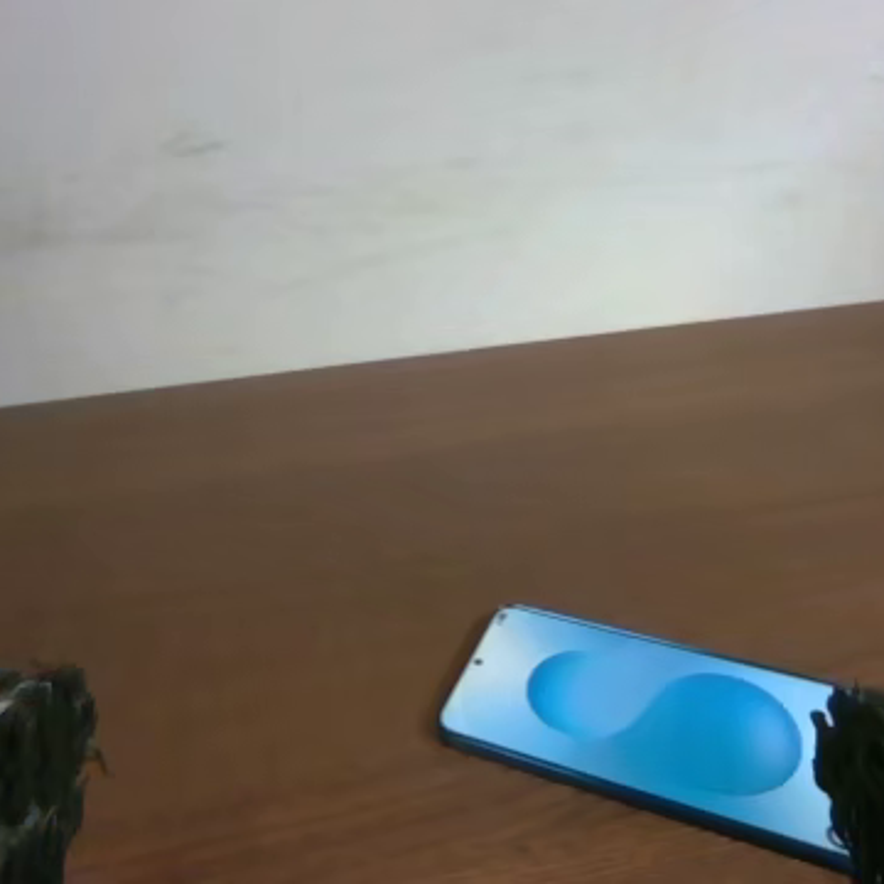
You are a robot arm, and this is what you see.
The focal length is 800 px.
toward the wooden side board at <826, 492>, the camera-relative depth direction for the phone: farther
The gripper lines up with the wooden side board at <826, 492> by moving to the right.
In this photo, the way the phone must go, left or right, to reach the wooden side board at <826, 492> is right.
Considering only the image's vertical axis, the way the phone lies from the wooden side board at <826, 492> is down.
